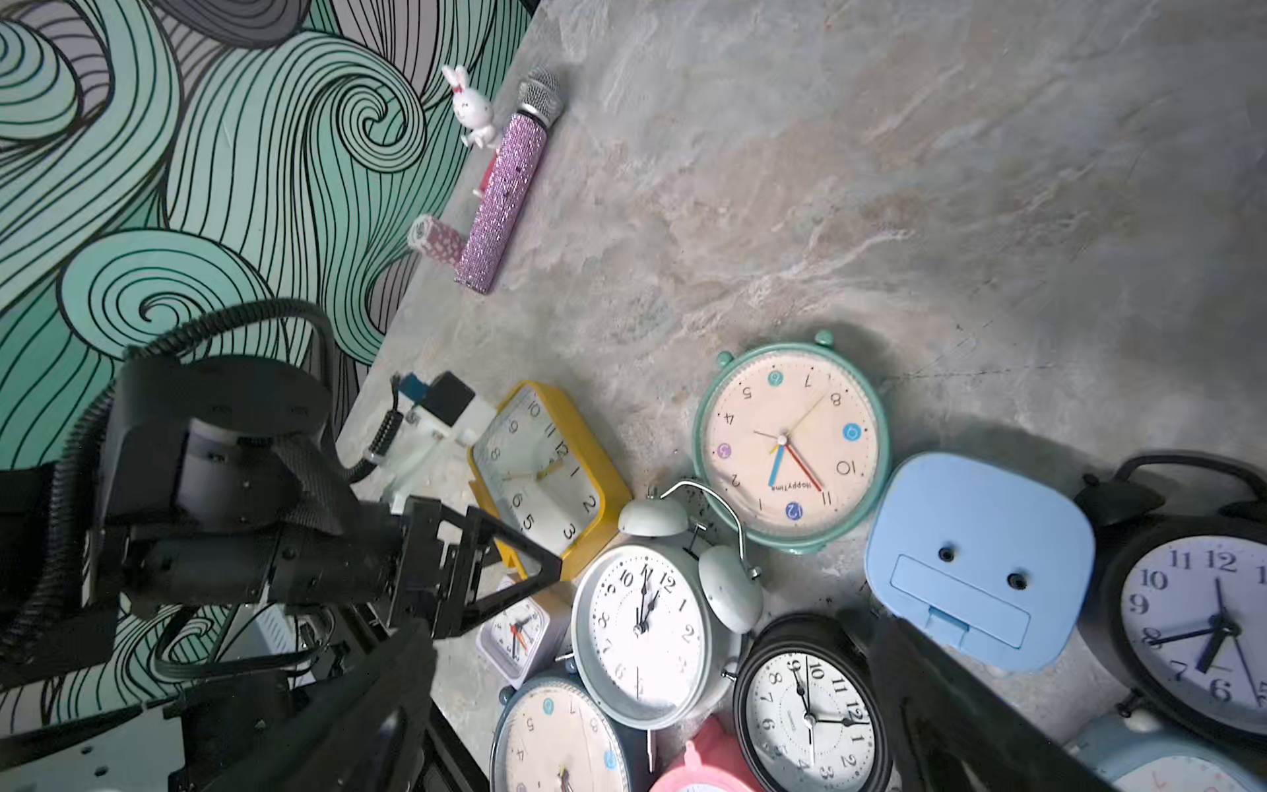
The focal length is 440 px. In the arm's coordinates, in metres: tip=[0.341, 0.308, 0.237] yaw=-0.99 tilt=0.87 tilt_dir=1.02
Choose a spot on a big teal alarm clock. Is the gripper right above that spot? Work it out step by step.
Big teal alarm clock: pixel (789, 419)
Where the gripper would land: (804, 575)
Gap right in the picture: about 0.004 m
Gap up in the picture: about 0.091 m
Picture right, in the arm's axes = (cos(yaw), sin(yaw)) = (cos(-0.99), sin(-0.99)) = (0.549, -0.836)
Picture up, in the arm's axes = (-sin(yaw), cos(yaw)) = (0.836, 0.549)
Move = gap right * picture right + gap up * picture up = 0.004 * (0.549, -0.836) + 0.091 * (0.836, 0.549) = (0.078, 0.047) m
New position = tip + move = (0.341, 0.308) + (0.078, 0.047) = (0.419, 0.355) m
Distance to move = sqrt(0.078^2 + 0.047^2) = 0.091 m
Lined up (within 0.02 m)? 0.091 >= 0.02, so no
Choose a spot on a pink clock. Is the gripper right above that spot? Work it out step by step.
Pink clock: pixel (706, 765)
Where the gripper would land: (804, 575)
Gap right in the picture: about -0.058 m
Gap up in the picture: about -0.097 m
Picture right, in the arm's axes = (cos(yaw), sin(yaw)) = (cos(-0.99), sin(-0.99)) = (0.549, -0.836)
Picture up, in the arm's axes = (-sin(yaw), cos(yaw)) = (0.836, 0.549)
Move = gap right * picture right + gap up * picture up = -0.058 * (0.549, -0.836) + (-0.097) * (0.836, 0.549) = (-0.113, -0.005) m
New position = tip + move = (0.341, 0.308) + (-0.113, -0.005) = (0.228, 0.303) m
Distance to move = sqrt((-0.113)^2 + (-0.005)^2) = 0.113 m
Lined up (within 0.02 m)? 0.113 >= 0.02, so no
